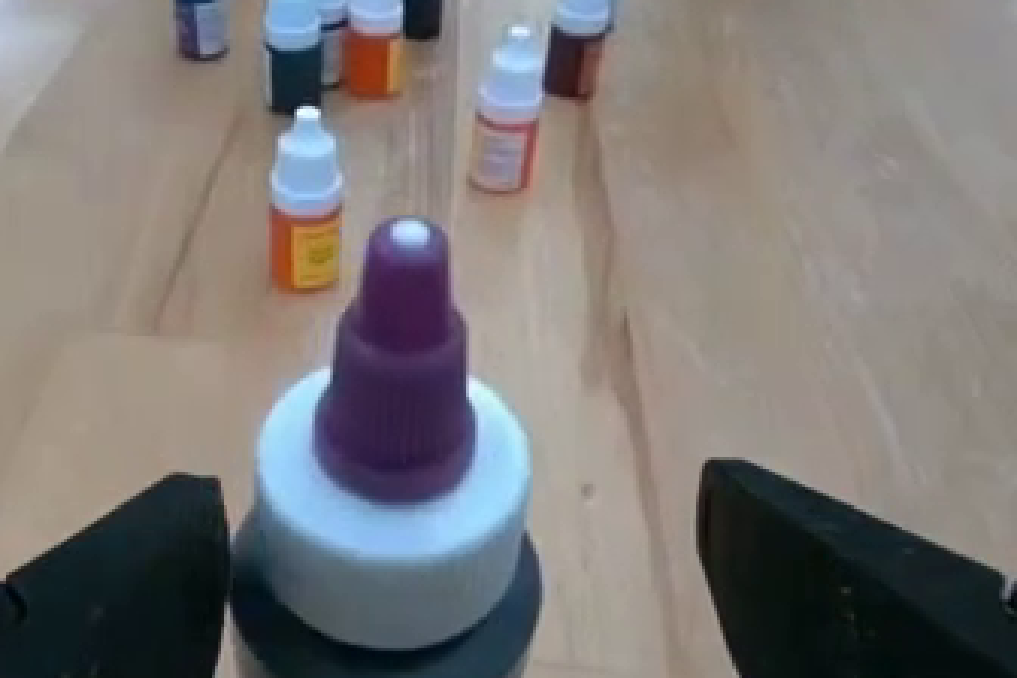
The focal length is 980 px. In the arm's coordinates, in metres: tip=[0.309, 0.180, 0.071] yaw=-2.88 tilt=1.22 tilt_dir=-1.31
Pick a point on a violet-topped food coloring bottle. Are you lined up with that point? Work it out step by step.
Violet-topped food coloring bottle: pixel (385, 506)
Where the gripper would land if it went straight down: (469, 495)
Gap right in the image ≈ -0.009 m
Gap up in the image ≈ -0.012 m
Image right, in the arm's axes = (cos(yaw), sin(yaw)) = (cos(-2.88), sin(-2.88)) = (-0.966, -0.259)
Image up, in the arm's axes = (-sin(yaw), cos(yaw)) = (0.259, -0.966)
Move = gap right × image right + gap up × image up = -0.009 × (-0.966, -0.259) + (-0.012) × (0.259, -0.966) = (0.006, 0.014) m
Target = tip + move = (0.309, 0.180) + (0.006, 0.014) = (0.315, 0.194) m
Length of the move = √(0.006² + 0.014²) = 0.015 m
Lined up (within 0.02 m)? 0.015 < 0.02, so yes
